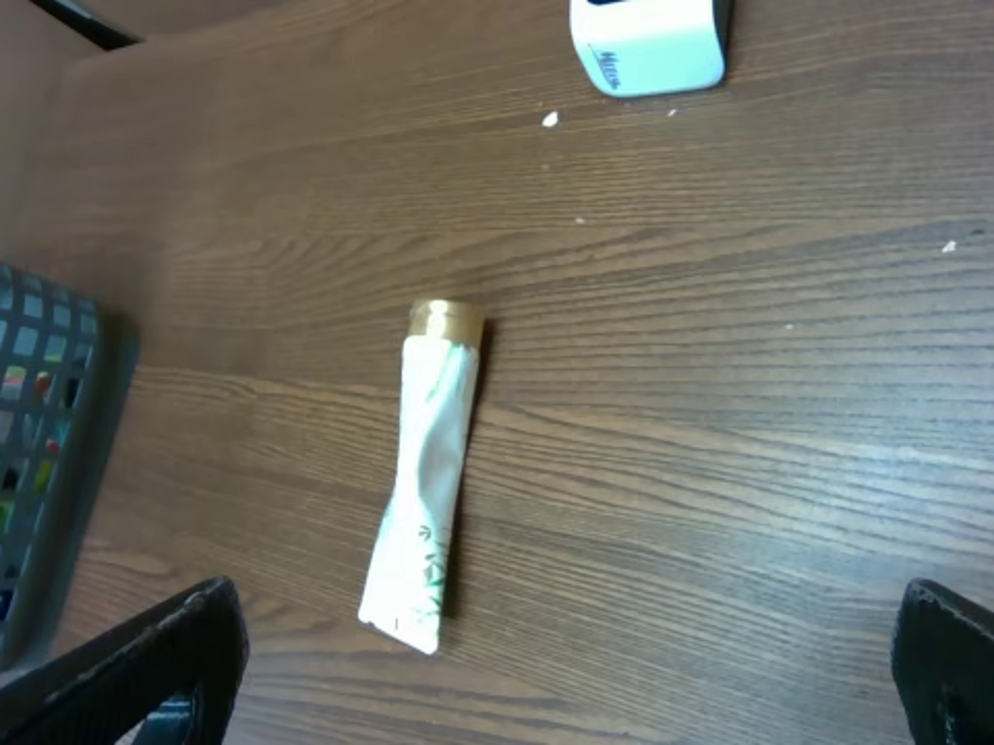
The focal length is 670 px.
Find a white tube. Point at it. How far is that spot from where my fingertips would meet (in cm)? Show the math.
Where the fingertips would meet: at (564, 616), depth ≈ 9.5 cm
White tube: at (440, 352), depth ≈ 41.7 cm
Ahead = object depth - fingertip depth = 41.7 - 9.5 = 32.2 cm
Right of the fingertips ≈ -7.7 cm
Down from the fingertips ≈ -4.5 cm
Straight-line distance = √(ahead² + right² + down²) = √(32.2² + (-7.7)² + (-4.5)²) = 33.4 cm
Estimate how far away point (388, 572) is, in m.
0.417
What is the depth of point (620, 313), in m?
0.416
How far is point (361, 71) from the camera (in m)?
0.585
